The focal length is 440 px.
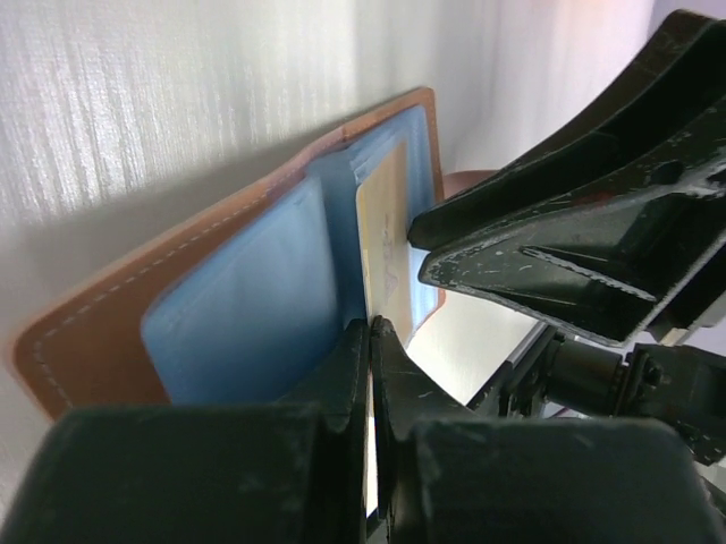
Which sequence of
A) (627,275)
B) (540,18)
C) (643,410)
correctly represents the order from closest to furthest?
(627,275)
(540,18)
(643,410)

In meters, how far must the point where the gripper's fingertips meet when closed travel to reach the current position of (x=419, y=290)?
0.049

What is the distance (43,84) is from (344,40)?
0.083 m

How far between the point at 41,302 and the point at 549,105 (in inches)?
11.77

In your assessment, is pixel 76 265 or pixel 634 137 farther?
pixel 634 137

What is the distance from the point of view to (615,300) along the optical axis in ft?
0.537

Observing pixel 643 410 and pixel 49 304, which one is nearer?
pixel 49 304

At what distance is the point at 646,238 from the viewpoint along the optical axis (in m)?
0.150

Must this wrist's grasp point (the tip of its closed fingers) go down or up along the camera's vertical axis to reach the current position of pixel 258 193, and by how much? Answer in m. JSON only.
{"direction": "up", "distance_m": 0.040}

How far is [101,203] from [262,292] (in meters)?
0.040

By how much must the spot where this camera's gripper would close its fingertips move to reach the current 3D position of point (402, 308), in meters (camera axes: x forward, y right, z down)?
(0.029, 0.012, -0.005)

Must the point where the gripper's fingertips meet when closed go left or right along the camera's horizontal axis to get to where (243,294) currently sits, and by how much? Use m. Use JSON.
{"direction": "left", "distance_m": 0.031}

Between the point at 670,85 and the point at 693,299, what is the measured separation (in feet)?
0.246

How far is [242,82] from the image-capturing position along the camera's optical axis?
11.0cm

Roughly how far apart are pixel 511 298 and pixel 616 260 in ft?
0.126

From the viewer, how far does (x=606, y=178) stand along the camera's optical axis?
0.453 feet

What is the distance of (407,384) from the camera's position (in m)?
0.089

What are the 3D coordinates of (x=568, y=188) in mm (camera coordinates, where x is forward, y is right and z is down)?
(167, 76, -32)

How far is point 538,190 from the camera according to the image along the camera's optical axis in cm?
16.7

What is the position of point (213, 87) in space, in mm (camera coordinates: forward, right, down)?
(104, -37, -44)

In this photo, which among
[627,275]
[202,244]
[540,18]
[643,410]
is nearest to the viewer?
[202,244]

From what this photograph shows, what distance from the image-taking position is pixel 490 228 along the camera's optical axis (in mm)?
147

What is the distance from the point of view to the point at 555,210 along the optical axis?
140mm

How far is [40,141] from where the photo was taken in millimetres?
80

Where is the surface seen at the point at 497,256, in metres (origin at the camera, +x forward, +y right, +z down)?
(0.151, 0.044, -0.005)
